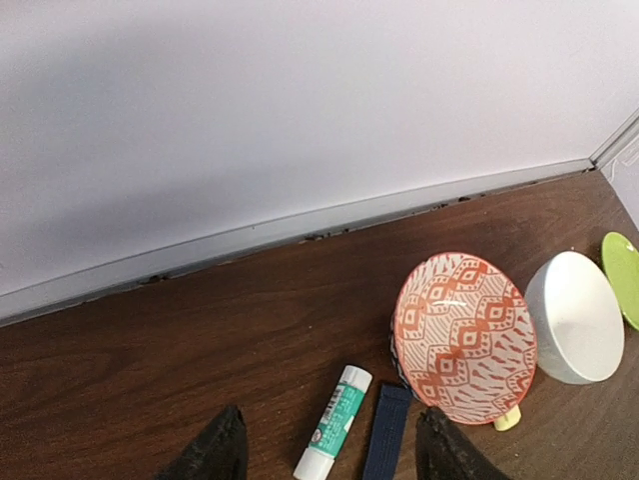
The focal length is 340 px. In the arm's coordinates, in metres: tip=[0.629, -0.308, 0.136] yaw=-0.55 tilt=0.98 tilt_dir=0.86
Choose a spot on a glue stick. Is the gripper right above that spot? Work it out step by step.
Glue stick: at (316, 462)
Spot straight below the gripper: (286, 426)
Gap right in the picture ≈ 0.018 m
Gap up in the picture ≈ -0.023 m
Picture right, in the arm's axes = (cos(yaw), sin(yaw)) = (cos(-0.55), sin(-0.55)) = (0.853, -0.523)
Picture up, in the arm's axes = (-sin(yaw), cos(yaw)) = (0.523, 0.853)
Move = gap right × picture right + gap up × picture up = 0.018 × (0.853, -0.523) + (-0.023) × (0.523, 0.853) = (0.003, -0.029) m
New position = tip + move = (0.629, -0.308) + (0.003, -0.029) = (0.632, -0.337) m
Distance to move = √(0.003² + (-0.029)²) = 0.029 m
Lined up (within 0.02 m)? 0.029 ≥ 0.02, so no
